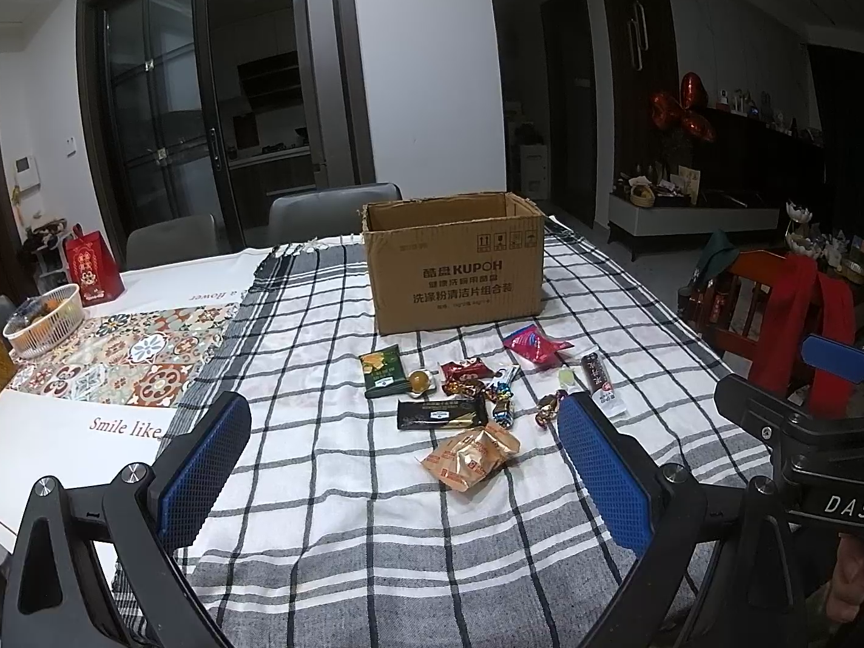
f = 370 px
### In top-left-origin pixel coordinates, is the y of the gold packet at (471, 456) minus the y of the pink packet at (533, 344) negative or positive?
positive

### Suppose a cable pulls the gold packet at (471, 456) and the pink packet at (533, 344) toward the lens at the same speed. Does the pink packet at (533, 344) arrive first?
no

